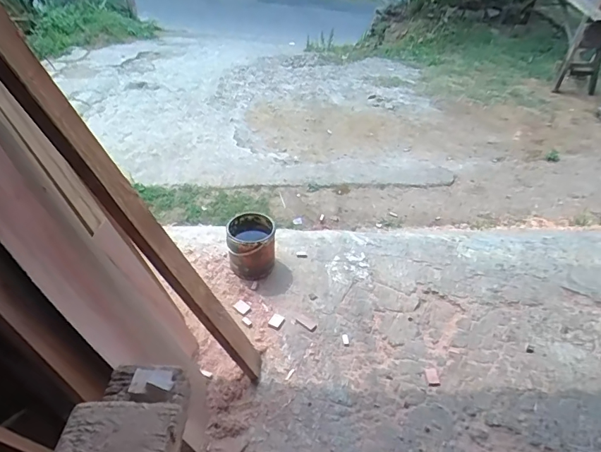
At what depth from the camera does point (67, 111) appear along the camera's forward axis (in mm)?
817

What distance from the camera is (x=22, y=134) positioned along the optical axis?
881mm

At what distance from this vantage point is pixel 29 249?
775mm

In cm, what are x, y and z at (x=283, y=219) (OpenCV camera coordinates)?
(-7.8, -2.8, 209.5)

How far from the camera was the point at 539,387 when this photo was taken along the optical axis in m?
1.369

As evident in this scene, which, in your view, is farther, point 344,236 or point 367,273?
point 344,236

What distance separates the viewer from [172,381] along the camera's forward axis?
2.082 feet

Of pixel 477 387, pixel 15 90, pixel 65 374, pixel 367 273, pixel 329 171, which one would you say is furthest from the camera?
pixel 329 171

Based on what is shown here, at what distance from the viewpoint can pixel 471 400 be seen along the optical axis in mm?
1335

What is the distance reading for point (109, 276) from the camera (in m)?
1.029

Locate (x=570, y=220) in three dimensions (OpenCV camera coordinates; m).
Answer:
(1.317, -0.026, 2.164)

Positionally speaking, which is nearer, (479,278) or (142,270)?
(142,270)

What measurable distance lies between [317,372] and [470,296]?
661 millimetres

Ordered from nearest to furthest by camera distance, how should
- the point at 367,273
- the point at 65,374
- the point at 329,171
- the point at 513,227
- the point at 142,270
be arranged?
the point at 65,374, the point at 142,270, the point at 367,273, the point at 513,227, the point at 329,171

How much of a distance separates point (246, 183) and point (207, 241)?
1.855 feet

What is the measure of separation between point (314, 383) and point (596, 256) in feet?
4.288

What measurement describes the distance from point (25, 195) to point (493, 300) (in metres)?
1.493

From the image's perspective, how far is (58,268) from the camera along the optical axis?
32.95 inches

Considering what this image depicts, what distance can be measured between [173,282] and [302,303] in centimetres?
61.8

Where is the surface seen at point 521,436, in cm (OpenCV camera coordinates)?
(62.8, 59.6, 125.9)

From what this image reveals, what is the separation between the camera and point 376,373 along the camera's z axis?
1399mm

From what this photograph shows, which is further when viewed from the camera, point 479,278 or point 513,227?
point 513,227

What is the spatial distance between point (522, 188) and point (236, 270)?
1635 millimetres
